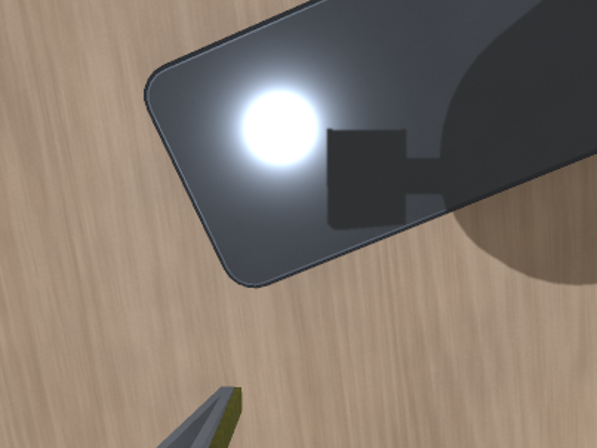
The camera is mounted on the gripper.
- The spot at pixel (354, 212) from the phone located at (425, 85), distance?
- It's about 0.044 meters.
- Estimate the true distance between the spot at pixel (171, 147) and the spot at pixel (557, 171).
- Estimated: 0.118 meters.
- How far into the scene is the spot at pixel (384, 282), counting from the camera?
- Approximately 0.237 meters.
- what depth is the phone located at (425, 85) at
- It's about 0.213 meters away.
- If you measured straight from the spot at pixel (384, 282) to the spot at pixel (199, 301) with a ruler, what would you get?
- approx 0.061 meters
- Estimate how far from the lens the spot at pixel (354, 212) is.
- 0.224 meters or so.
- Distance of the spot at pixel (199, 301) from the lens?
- Around 0.245 meters.
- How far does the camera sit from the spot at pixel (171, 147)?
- I'd estimate 0.226 meters.
